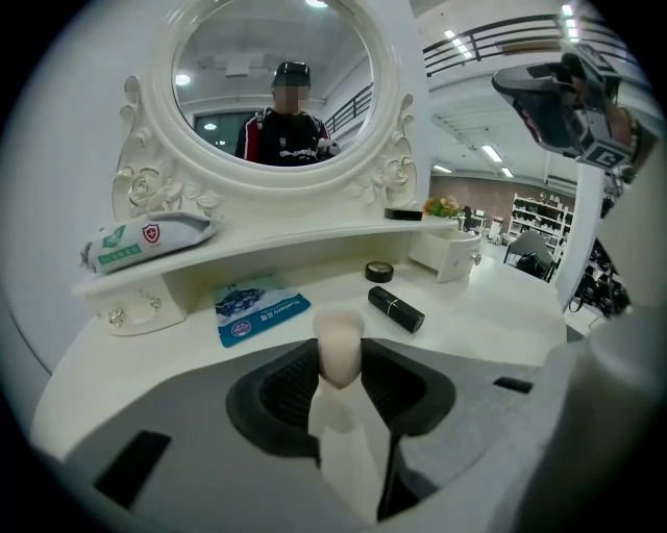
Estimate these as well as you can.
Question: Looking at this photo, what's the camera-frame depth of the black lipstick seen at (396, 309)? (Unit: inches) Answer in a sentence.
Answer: The z-distance from the camera to the black lipstick seen at (396, 309) is 6.7 inches.

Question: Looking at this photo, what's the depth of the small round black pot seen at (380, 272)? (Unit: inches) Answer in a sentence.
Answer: The z-distance from the camera to the small round black pot seen at (380, 272) is 10.1 inches.

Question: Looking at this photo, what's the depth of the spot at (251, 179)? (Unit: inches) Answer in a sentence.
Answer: The z-distance from the camera to the spot at (251, 179) is 8.6 inches.

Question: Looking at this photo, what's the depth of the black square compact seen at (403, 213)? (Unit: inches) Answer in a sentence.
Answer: The z-distance from the camera to the black square compact seen at (403, 213) is 10.9 inches.

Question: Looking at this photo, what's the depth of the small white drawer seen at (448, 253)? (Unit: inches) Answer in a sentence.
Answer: The z-distance from the camera to the small white drawer seen at (448, 253) is 8.7 inches.

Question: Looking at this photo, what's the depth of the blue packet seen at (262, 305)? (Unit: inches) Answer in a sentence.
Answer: The z-distance from the camera to the blue packet seen at (262, 305) is 7.9 inches.

